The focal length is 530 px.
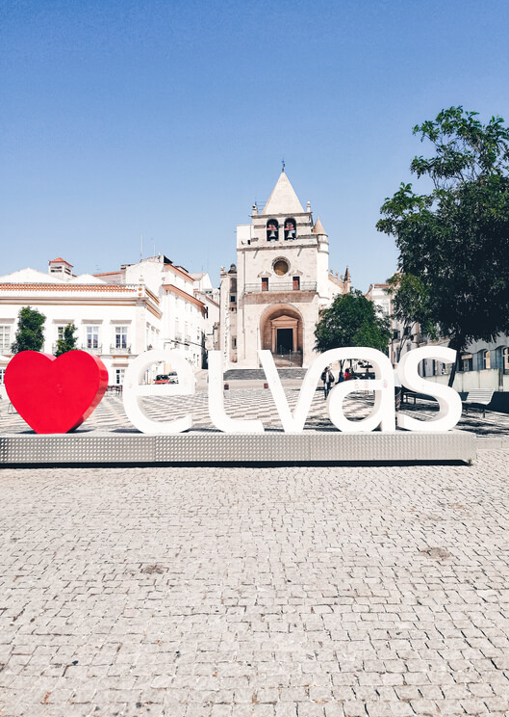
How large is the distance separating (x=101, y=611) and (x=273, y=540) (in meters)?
2.12

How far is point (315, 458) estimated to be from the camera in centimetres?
971

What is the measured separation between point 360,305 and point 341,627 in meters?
43.8

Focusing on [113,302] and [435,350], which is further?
[113,302]

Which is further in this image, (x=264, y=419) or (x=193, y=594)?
(x=264, y=419)

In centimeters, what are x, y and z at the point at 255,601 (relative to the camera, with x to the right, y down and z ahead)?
(1, 196, 426)

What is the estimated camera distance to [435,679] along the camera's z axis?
3244 millimetres

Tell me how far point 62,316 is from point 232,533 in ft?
148

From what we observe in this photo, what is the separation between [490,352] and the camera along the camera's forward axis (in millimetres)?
28033

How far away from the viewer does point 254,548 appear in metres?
5.43

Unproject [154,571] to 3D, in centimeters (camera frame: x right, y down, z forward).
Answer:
(-92, 195, 483)

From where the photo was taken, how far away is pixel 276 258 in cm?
6129

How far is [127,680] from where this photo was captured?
324 centimetres

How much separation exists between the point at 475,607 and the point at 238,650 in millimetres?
1933

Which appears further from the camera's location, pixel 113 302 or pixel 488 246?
pixel 113 302

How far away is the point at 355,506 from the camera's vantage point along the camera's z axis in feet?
23.1

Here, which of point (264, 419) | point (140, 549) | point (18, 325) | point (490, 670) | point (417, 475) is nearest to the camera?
point (490, 670)

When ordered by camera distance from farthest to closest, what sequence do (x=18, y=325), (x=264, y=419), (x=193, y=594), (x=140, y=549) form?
(x=18, y=325), (x=264, y=419), (x=140, y=549), (x=193, y=594)

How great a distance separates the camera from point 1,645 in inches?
144

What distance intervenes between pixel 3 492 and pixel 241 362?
50.6 meters

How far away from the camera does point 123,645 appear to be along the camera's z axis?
363cm

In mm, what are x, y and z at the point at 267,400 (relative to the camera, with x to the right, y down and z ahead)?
(649, 2171, 27311)

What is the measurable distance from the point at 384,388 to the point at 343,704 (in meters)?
7.60
